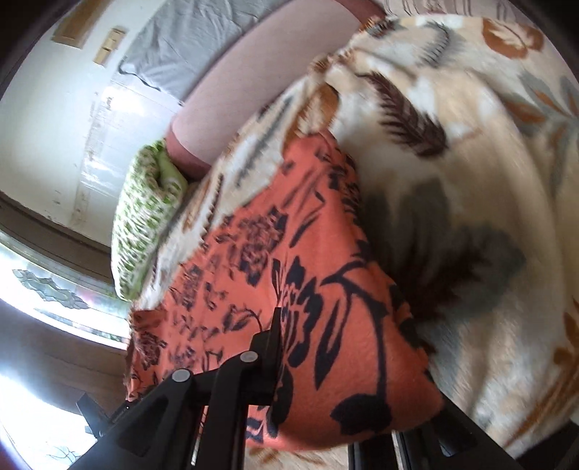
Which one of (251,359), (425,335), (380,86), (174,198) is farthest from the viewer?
(174,198)

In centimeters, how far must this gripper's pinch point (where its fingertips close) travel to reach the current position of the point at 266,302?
2.4

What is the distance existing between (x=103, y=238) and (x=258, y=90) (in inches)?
49.50

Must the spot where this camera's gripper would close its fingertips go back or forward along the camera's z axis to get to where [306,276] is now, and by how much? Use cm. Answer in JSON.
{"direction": "back", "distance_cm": 3.6}

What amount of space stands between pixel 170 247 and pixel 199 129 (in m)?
0.351

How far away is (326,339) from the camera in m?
0.069

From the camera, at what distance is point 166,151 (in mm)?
648

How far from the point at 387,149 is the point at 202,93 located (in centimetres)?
60.7

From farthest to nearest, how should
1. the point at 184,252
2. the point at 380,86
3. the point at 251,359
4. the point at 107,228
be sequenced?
the point at 107,228
the point at 184,252
the point at 380,86
the point at 251,359

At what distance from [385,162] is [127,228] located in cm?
75.3

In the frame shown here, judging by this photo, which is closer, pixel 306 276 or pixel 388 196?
pixel 306 276

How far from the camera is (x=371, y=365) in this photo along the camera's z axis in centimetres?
5.4

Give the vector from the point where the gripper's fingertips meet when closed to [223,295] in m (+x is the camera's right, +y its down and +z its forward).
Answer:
(-0.063, 0.000, 0.059)

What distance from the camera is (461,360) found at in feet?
0.267

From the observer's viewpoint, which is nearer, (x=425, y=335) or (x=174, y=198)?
(x=425, y=335)

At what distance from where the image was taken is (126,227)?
584 millimetres

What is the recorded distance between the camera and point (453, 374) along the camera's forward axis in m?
0.082

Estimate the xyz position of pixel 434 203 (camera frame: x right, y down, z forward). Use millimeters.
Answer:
(92, -33, 122)

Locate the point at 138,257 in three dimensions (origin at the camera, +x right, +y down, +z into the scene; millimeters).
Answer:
(-523, 11, 621)

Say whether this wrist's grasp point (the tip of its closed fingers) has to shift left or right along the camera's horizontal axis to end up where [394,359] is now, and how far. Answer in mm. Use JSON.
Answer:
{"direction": "right", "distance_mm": 27}

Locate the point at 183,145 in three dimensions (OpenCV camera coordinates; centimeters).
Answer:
(-33.9, -33.5, 56.7)

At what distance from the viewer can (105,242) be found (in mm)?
1009

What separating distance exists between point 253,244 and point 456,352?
0.542 feet

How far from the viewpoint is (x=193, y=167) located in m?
0.617

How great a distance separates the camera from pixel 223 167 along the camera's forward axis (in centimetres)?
48.3

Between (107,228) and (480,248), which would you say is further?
(107,228)

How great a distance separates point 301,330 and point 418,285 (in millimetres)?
78
